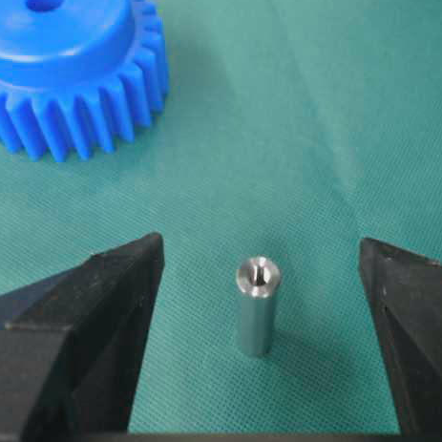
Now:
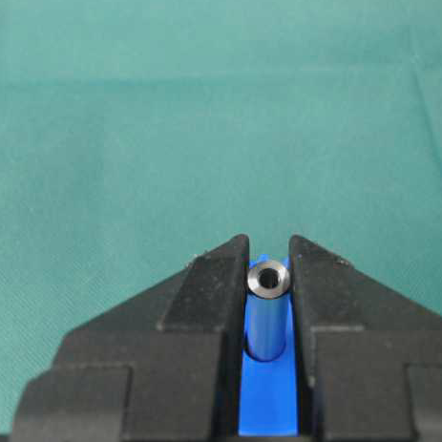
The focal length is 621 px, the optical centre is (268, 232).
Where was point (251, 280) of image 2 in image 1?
moved
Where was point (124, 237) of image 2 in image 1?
out of view
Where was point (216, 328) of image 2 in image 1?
on the gripper
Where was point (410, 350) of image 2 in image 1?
on the gripper
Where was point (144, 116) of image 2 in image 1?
out of view
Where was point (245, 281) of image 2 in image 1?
on the gripper
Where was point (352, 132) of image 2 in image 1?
out of view
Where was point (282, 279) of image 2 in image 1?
moved
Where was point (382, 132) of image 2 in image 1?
out of view
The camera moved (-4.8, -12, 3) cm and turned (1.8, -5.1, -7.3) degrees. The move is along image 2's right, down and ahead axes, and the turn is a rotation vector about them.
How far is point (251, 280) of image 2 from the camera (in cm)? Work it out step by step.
Match in image 1: it moved, so can't triangulate
Depth by eye ≈ 14.7 cm
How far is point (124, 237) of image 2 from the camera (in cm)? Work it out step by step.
Match in image 1: out of view, so can't triangulate
Depth by eye ≈ 26.7 cm
